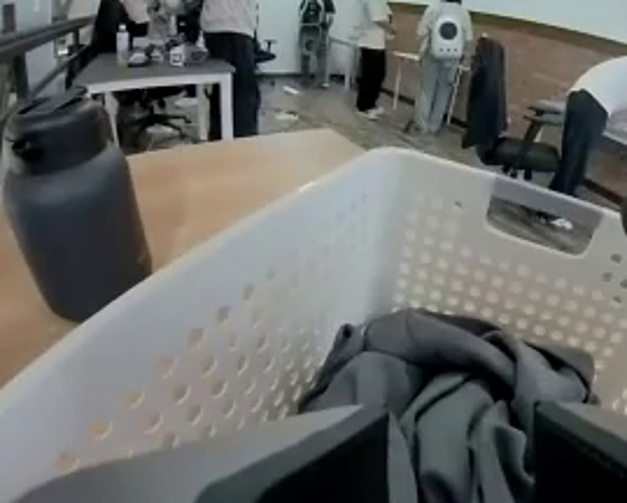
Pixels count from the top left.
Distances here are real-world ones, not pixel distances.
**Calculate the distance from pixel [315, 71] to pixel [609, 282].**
546 cm

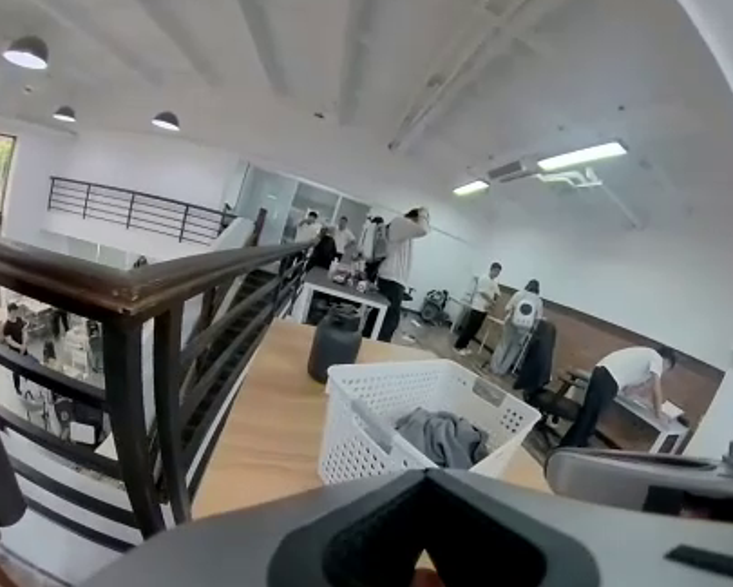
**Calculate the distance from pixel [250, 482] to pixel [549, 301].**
447 cm

